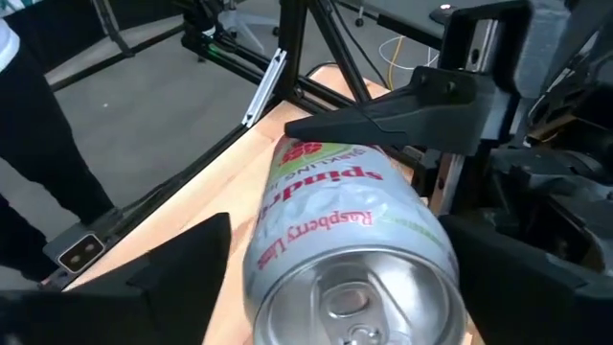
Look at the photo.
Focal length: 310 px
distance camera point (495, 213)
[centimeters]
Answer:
13.7 centimeters
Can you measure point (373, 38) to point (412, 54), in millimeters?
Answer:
342 millimeters
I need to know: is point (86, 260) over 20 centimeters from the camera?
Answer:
yes
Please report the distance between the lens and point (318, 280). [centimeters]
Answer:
7.9 centimeters
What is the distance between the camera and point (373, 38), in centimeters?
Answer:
251.3 centimeters
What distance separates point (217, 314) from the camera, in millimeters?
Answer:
381 millimeters
